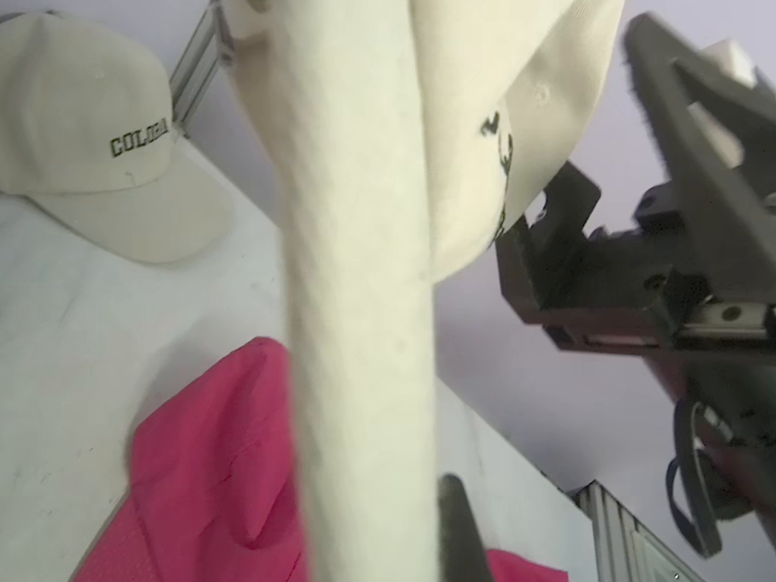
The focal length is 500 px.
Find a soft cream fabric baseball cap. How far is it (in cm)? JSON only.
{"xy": [42, 110], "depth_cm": 38.8}
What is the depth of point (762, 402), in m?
0.183
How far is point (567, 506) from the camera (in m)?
0.608
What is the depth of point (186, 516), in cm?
29.8
